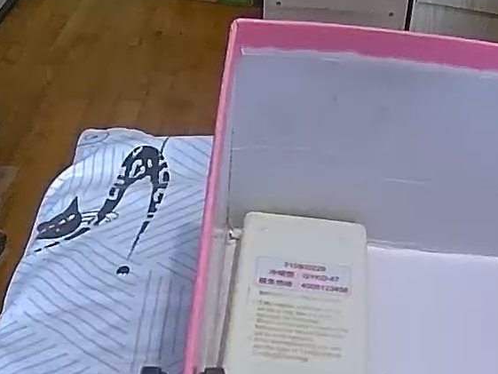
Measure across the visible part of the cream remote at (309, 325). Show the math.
Real size ~ 5.3 cm
Endpoints: (226, 323), (367, 327)
Size in the image = sqrt((367 - 226)**2 + (327 - 323)**2) = 141 px
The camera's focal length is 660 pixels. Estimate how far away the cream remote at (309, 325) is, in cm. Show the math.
Distance = focal length * real size / size in the image = 660 * 5.3 / 141 = 24.8 cm
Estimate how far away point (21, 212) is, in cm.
141.2
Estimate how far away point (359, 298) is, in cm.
24.8
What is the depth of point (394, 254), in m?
0.288
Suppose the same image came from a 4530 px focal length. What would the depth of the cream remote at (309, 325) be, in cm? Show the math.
Distance = focal length * real size / size in the image = 4530 * 5.3 / 141 = 170.3 cm
